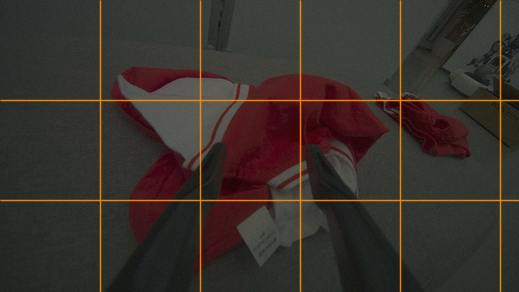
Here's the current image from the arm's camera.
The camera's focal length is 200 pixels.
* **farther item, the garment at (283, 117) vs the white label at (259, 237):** The garment.
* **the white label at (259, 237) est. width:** 1.0 inches.
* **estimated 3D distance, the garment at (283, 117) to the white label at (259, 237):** 3.7 inches.
